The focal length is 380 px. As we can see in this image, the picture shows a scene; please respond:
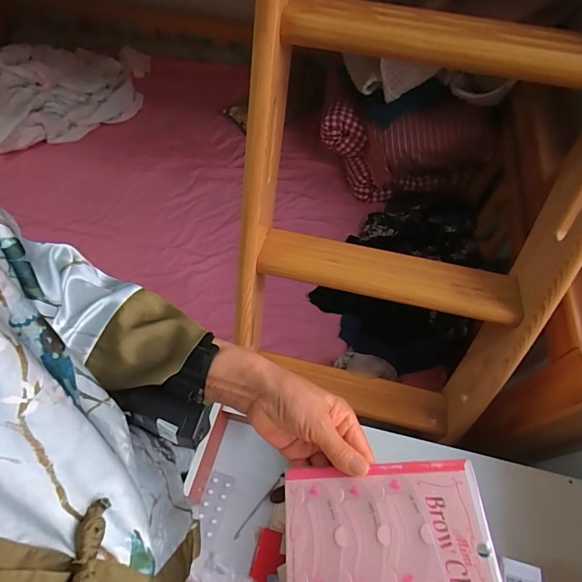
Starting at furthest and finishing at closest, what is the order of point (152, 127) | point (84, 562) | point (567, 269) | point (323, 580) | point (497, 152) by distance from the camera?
point (152, 127) > point (497, 152) > point (567, 269) > point (323, 580) > point (84, 562)

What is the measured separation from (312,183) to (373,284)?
0.783 metres

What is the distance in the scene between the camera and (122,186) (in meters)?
1.262

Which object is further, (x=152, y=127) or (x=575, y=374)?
(x=152, y=127)

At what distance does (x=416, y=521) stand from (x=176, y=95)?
148.8 cm

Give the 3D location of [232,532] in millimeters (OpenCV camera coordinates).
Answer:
(-93, 385, 608)

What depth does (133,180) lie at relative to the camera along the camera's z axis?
1.240m

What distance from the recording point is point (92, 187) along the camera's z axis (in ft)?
4.167

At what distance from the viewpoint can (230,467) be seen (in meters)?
0.660

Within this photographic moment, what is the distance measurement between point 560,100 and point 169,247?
3.398ft

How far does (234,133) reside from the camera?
1.299m

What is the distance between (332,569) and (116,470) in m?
0.183

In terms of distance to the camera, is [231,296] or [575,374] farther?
[231,296]

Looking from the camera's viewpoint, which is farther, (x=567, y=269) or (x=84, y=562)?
(x=567, y=269)

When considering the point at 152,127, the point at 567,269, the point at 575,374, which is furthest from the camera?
the point at 152,127

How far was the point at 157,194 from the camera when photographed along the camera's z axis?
3.971 feet

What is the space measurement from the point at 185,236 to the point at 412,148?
685 mm

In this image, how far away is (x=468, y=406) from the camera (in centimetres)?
61.0

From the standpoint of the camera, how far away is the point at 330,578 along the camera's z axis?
29.2cm

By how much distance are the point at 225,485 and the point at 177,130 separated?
4.018ft

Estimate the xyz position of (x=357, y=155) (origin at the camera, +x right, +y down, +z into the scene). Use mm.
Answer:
(203, -415, 1171)

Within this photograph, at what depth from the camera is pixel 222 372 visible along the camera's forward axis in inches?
13.38

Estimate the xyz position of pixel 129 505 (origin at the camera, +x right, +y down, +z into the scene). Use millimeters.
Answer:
(-107, 142, 252)
